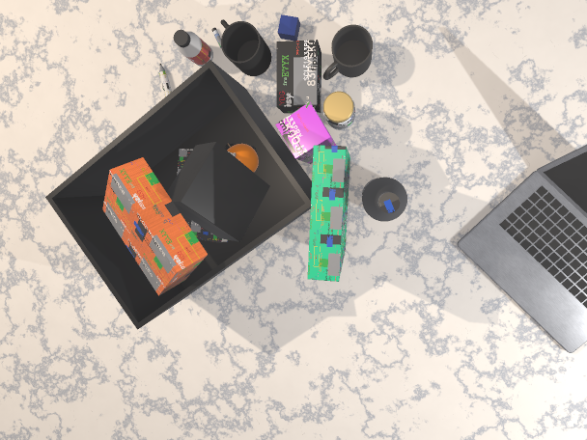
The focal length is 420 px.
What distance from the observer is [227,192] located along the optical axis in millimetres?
745

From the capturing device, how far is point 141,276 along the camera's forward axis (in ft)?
2.828

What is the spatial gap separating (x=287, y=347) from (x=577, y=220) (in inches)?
26.09

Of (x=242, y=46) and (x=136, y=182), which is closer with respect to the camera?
(x=136, y=182)

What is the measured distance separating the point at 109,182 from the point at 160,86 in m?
0.331

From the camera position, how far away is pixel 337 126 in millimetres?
833

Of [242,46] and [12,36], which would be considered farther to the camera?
[12,36]

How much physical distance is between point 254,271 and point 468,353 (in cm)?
49.9

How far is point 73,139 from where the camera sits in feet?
3.256

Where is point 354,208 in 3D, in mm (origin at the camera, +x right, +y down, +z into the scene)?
(133, -24, 902)

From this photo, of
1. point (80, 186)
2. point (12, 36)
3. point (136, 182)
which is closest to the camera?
point (136, 182)

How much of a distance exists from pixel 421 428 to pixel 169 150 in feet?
2.749

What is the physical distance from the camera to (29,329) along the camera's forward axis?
3.479ft

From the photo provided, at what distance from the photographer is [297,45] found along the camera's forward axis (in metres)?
0.806

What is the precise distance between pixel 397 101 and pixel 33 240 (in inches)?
36.59

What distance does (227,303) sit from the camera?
969mm

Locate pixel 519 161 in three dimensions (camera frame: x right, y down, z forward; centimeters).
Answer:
(46.0, -11.9, 84.1)

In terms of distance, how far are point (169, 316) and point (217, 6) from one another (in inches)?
28.18

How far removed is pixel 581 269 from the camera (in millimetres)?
829

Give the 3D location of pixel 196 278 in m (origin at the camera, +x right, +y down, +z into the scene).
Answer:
(-0.227, 0.136, 0.972)

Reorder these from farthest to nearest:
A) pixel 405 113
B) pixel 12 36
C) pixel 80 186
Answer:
pixel 12 36 → pixel 405 113 → pixel 80 186

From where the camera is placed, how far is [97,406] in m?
1.049

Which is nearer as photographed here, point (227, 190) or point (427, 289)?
point (227, 190)
